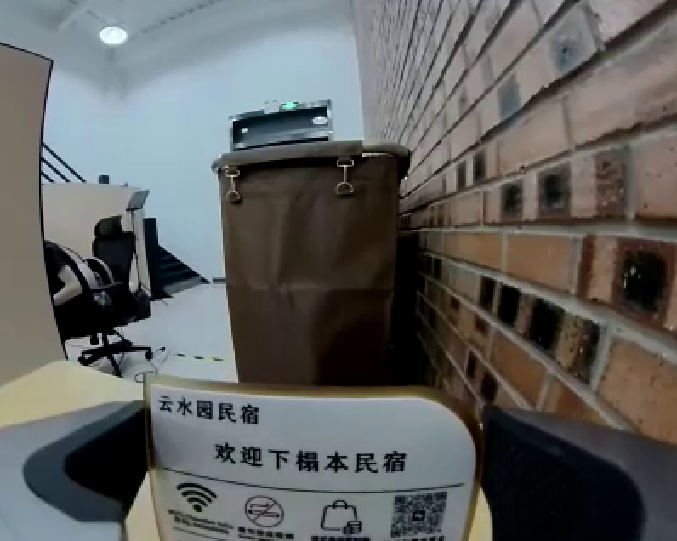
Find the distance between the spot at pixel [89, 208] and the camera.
85.2 inches.
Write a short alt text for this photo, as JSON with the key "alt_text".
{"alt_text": "A gripper holding a white sign with Chinese text, with a tall brown fabric hamper beside a brick wall in the background."}
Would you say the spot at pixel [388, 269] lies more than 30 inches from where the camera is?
No.
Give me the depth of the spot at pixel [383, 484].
2.6 inches.
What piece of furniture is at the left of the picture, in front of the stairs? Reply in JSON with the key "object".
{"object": "black office chair"}
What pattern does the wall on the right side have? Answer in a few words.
Reddish bricks with dark patches
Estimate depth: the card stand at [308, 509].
2.4 inches.
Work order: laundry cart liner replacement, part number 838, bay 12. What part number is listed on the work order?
The part number listed is 838.
